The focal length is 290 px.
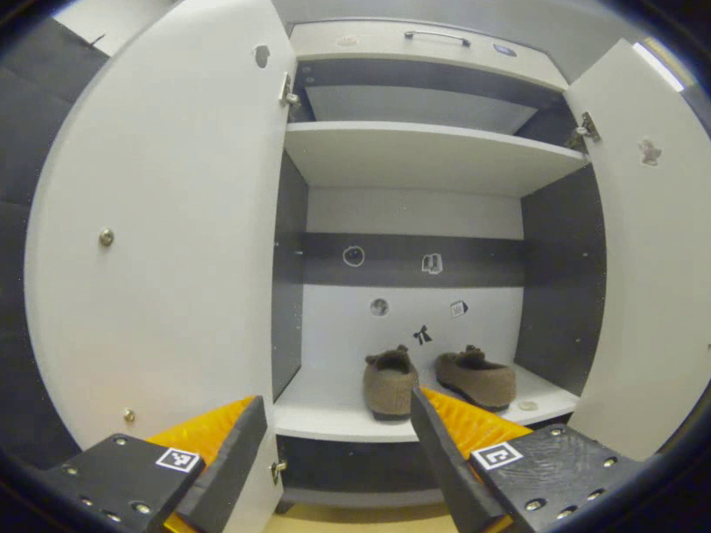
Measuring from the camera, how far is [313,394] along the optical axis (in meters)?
0.446

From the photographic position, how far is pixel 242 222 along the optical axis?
9.12 inches

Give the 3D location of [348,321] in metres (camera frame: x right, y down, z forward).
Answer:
(-0.013, 0.135, 0.589)

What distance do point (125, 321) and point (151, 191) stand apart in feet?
0.255

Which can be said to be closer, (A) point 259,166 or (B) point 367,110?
(A) point 259,166

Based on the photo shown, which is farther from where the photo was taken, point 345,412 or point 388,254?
point 388,254

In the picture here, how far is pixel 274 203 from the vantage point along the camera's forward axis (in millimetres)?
312

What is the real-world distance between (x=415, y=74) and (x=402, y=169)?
20.7 cm

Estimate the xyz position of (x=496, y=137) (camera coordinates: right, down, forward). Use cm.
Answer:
(21.9, -21.5, 34.1)

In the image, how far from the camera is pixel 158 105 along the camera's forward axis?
0.326ft

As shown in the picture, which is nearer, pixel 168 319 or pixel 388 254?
pixel 168 319

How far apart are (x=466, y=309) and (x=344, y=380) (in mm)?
314

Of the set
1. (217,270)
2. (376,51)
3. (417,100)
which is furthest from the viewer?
(417,100)

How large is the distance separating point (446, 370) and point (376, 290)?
0.238m

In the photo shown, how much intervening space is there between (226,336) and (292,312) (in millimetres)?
303

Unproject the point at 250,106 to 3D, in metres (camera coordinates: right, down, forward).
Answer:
(-0.097, -0.175, 0.213)

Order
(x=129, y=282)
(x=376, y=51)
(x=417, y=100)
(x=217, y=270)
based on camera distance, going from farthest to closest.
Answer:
(x=417, y=100) → (x=376, y=51) → (x=217, y=270) → (x=129, y=282)

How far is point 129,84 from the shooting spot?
7.1cm

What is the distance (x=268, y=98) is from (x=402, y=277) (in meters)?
0.460

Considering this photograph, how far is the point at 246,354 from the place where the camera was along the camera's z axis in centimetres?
24.8

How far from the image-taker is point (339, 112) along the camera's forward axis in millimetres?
520

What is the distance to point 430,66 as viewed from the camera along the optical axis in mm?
337

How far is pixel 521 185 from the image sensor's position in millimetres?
505
